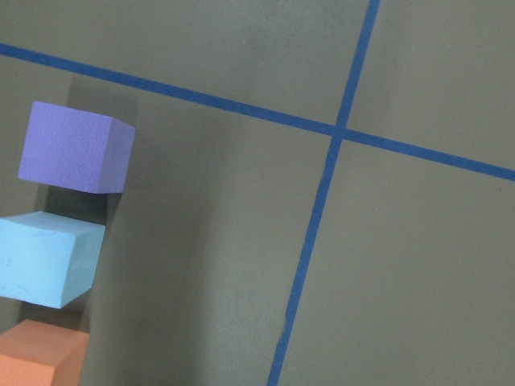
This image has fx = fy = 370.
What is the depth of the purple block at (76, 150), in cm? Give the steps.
Physical size ≈ 5.9 cm
Edges: (69, 188), (85, 112)
Apparent size = √((85 − 69)² + (188 − 112)²) = 78 px
Distance from the camera = focal length × physical size ÷ apparent size = 370 × 5.9 ÷ 78 = 28.0 cm
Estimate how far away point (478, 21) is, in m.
0.346
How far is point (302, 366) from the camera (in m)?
0.352
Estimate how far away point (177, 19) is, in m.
0.337
